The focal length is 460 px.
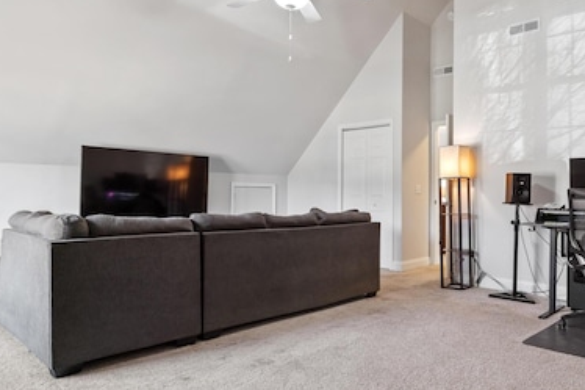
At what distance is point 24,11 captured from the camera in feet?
14.1

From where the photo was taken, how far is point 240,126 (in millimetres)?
6578

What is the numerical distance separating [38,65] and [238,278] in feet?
9.69

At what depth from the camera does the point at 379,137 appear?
21.4 feet

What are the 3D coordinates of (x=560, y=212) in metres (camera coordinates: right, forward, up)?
(2.49, 3.90, -0.16)

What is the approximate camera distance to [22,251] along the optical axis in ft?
10.8

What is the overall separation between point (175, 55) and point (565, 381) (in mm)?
4811

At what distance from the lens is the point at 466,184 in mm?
5190

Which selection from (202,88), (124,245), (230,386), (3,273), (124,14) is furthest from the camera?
(202,88)

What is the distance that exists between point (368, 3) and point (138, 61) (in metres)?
2.90

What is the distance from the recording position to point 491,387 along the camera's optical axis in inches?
92.2

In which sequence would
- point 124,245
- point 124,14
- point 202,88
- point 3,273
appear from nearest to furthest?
point 124,245 → point 3,273 → point 124,14 → point 202,88

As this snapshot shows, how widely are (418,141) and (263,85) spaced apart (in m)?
2.32

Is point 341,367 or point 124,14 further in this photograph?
point 124,14

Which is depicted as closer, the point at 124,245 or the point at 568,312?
the point at 124,245

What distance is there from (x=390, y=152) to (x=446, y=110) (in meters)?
1.10

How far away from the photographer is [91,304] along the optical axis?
9.64ft

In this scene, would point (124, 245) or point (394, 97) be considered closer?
point (124, 245)

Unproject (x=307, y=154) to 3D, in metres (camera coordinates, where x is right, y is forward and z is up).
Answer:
(0.29, 7.57, 0.67)

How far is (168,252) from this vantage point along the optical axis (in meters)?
3.24

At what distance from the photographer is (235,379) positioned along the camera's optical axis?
2.67 meters

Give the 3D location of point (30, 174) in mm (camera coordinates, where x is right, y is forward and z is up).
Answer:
(-2832, 5579, 229)

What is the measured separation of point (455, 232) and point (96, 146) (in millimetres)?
4386
